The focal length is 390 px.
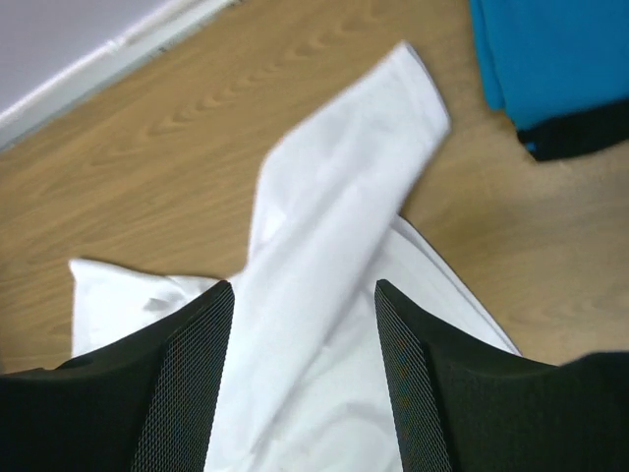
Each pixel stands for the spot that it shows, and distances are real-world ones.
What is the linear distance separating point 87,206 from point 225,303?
0.367m

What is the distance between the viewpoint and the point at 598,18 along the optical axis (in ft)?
0.636

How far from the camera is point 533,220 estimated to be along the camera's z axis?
254mm

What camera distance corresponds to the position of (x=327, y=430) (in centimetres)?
33.2

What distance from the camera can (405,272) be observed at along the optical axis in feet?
0.956

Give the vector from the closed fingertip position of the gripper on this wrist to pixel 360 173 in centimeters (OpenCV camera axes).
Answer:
(3.9, -6.9, 14.8)

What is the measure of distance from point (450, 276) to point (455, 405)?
227mm

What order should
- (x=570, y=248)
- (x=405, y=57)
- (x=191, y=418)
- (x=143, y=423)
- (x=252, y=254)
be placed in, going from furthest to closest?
(x=252, y=254) > (x=405, y=57) > (x=570, y=248) > (x=191, y=418) > (x=143, y=423)

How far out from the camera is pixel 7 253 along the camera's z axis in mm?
497

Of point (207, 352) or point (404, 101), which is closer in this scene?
point (207, 352)

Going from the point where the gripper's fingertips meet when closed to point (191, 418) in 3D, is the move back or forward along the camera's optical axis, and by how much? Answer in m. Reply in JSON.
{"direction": "back", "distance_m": 0.048}

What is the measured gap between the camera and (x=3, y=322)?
0.516m

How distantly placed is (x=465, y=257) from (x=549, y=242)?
0.174 ft

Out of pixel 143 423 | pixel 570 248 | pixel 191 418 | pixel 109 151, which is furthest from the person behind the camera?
pixel 109 151

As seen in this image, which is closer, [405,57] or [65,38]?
[405,57]

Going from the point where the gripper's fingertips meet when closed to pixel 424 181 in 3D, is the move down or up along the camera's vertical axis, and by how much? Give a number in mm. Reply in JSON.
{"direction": "up", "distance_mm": 61}

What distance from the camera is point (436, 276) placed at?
28.2cm

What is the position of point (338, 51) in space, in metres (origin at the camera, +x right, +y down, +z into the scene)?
(0.017, -0.143, 0.295)

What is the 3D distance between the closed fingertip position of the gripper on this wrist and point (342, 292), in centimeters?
16.8

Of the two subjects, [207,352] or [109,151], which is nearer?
[207,352]

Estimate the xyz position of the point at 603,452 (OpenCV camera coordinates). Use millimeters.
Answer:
(27, 20, 36)

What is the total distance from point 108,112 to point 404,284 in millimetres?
344

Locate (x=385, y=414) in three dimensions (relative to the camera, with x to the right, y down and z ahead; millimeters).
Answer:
(55, 140, 309)

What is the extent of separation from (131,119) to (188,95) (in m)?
0.076

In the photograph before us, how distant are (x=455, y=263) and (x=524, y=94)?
11.8 centimetres

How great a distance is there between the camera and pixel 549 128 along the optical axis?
222 mm

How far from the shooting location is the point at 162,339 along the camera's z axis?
0.091m
